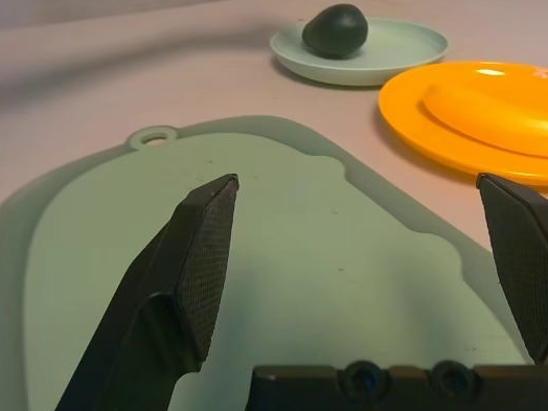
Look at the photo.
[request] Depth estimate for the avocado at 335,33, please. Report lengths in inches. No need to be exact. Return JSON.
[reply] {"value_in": 15}
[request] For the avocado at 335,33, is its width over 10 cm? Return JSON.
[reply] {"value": false}
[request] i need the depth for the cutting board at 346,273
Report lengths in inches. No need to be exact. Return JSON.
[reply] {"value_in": 8}
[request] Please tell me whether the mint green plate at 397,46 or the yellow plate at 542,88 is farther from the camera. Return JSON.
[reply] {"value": "mint green plate"}
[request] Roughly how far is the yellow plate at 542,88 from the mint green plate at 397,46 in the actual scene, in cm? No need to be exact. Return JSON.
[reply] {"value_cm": 16}
